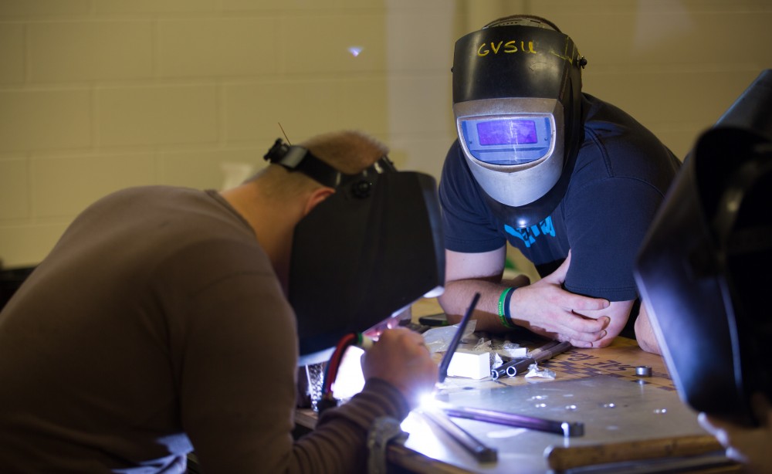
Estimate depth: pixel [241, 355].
It's about 1.50 m away.

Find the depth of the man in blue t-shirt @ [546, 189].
2.19 m.

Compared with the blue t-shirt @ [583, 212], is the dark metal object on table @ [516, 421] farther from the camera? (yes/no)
No

